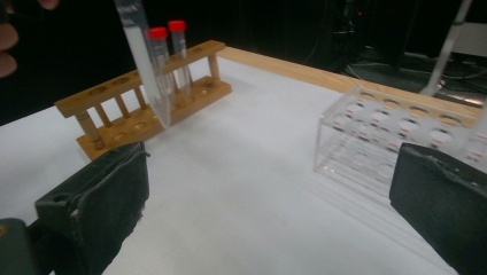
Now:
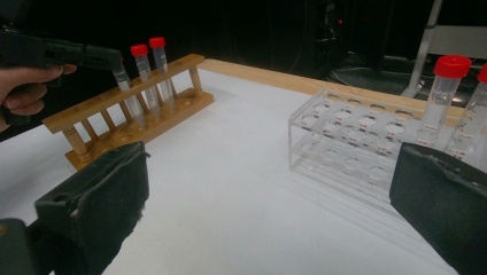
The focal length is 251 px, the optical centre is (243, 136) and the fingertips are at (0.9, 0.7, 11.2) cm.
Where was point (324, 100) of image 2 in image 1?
[357, 98]
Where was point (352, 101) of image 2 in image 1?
[388, 101]
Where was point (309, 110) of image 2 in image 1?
[341, 109]
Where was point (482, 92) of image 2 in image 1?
out of view
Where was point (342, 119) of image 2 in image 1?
[379, 121]
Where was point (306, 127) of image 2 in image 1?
[337, 127]
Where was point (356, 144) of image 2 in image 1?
[391, 149]
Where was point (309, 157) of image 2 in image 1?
[336, 159]
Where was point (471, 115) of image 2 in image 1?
out of view
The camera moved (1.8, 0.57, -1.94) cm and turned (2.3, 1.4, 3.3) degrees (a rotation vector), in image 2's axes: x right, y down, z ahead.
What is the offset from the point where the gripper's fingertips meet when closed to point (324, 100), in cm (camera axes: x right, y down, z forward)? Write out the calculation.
In image 1: (357, 98)
Lens distortion: small
Without the rotation = (357, 98) rotated by (-2.3, -1.4, -3.3) degrees = (347, 102)
Parallax in x = 347 - 324 = 23 px
Pixels from centre = 347 - 243 = 104 px
Depth = (focal length * move right - pixels from centre * move ahead) / parallax = (251 * 1.8 - 104 * (-1.94)) / 23 = (451.8 - (-201.76)) / 23 = 653.56 / 23 = 28.4 cm
Right of the camera ≈ 9.3 cm
Down from the camera ≈ -4.2 cm
Offset = (right, down, depth) - fingertips = (9.3, -4.2, 28.4) - (0.9, 0.7, 11.2) = (8.4, -4.9, 17.2) cm
Between the fingers? no
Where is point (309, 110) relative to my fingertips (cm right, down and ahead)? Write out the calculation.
In image 1: (341, 109)
Lens distortion: small
Without the rotation = (341, 109) rotated by (-2.3, -1.4, -3.3) degrees = (332, 114)
Parallax in x = 332 - 309 = 23 px
Pixels from centre = 332 - 243 = 89 px
Depth = (focal length * move right - pixels from centre * move ahead) / parallax = (251 * 1.8 - 89 * (-1.94)) / 23 = (451.8 - (-172.66)) / 23 = 624.46 / 23 = 27.2 cm
Right of the camera = (x - centre x) * depth / focal length = (309 - 243) * 27.2 / 251 = 7.2 cm
Down from the camera = (y - centre y) * depth / focal length = (110 - 136) * 27.2 / 251 = -2.8 cm
Offset = (right, down, depth) - fingertips = (7.2, -2.8, 27.2) - (0.9, 0.7, 11.2) = (6.3, -3.5, 16.0) cm
Between the fingers? no
